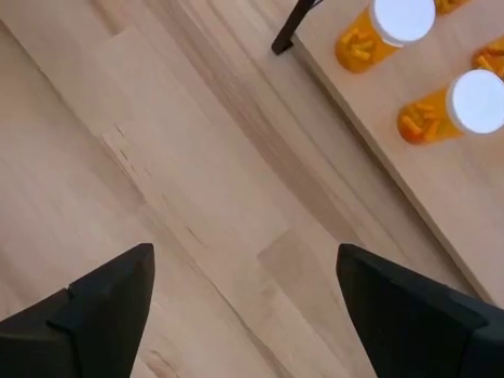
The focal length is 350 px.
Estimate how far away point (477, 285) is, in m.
0.315
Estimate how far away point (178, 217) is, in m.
0.322
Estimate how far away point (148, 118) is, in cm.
32.3
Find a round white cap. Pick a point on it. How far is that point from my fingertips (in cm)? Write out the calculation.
Where the fingertips would meet: pixel (252, 256), depth ~ 10.9 cm
Round white cap: pixel (404, 17), depth ~ 23.6 cm
Ahead = object depth - fingertip depth = 23.6 - 10.9 = 12.7 cm
Right of the fingertips ~ 11.7 cm
Down from the fingertips ~ -14.1 cm
Distance = sqrt(ahead**2 + right**2 + down**2) = sqrt(12.7**2 + 11.7**2 + (-14.1)**2) = 22.3 cm
